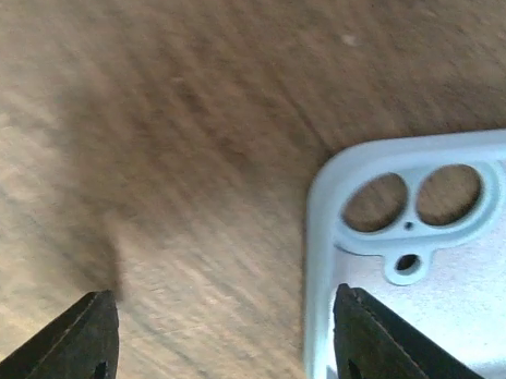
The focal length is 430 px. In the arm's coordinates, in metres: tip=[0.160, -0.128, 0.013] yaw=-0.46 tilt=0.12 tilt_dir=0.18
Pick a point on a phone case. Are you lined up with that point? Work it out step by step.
Phone case: pixel (484, 286)
Spot straight below the gripper: (222, 288)
Offset right in the picture ≈ 0.068 m
Offset up in the picture ≈ -0.005 m
Picture right, in the arm's axes = (cos(yaw), sin(yaw)) = (cos(-0.46), sin(-0.46)) = (0.896, -0.444)
Picture up, in the arm's axes = (-sin(yaw), cos(yaw)) = (0.444, 0.896)
Move = offset right × picture right + offset up × picture up = 0.068 × (0.896, -0.444) + (-0.005) × (0.444, 0.896) = (0.059, -0.035) m
Goal = tip + move = (0.160, -0.128) + (0.059, -0.035) = (0.219, -0.163) m
Distance to move = √(0.059² + (-0.035)²) = 0.069 m
Lined up (within 0.02 m)? 0.069 ≥ 0.02, so no
